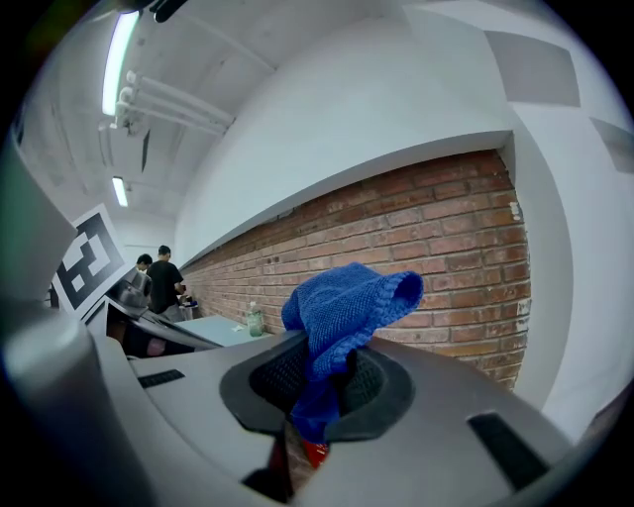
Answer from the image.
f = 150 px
[request] Work out how far the spot at column 432, row 340 is from the camera's viewpoint. No need to be exact. Reply in plain English.
[reply] Looking through the camera, the spot at column 432, row 340 is about 39 centimetres away.
[request] the spot at column 182, row 249 further from lens than the spot at column 233, row 299
(yes/no)
[reply] Yes
[request] Let me know the depth of the spot at column 414, row 251. No need to be exact. Reply in plain English.
[reply] The depth at the spot at column 414, row 251 is 45 centimetres.
[request] Looking at this photo, would you say the spot at column 371, row 129 is nearer to the camera than the spot at column 215, row 234? (yes/no)
[reply] Yes
[request] How far into the scene is the spot at column 384, row 227, counting from the camera? No need to be exact. Reply in plain English.
[reply] The depth of the spot at column 384, row 227 is 51 centimetres.
[request] how far the spot at column 233, row 299 from the spot at column 215, row 234
No need to be exact. Reply in plain English.
[reply] As the crow flies, the spot at column 233, row 299 to the spot at column 215, row 234 is 56 centimetres.
